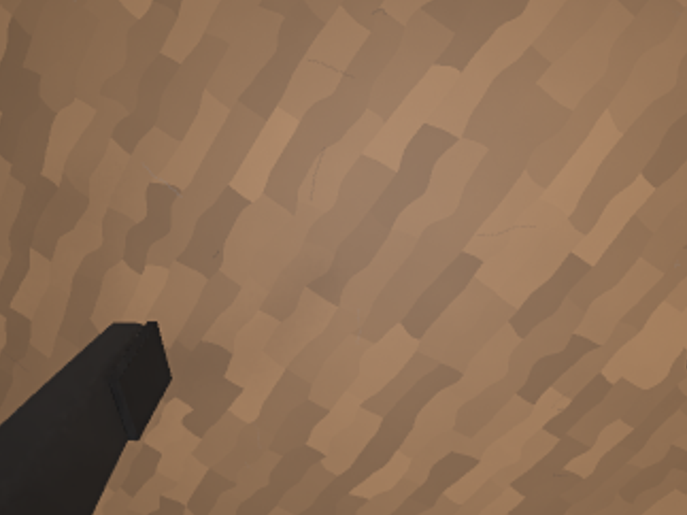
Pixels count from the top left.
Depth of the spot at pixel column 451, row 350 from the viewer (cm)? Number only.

32.7

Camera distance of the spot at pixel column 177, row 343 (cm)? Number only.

34.8

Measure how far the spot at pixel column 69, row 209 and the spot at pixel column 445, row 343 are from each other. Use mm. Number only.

197

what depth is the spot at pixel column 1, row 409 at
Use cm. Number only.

39.6

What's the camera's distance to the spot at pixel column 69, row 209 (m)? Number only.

0.322

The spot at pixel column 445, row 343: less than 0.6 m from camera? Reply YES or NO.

YES

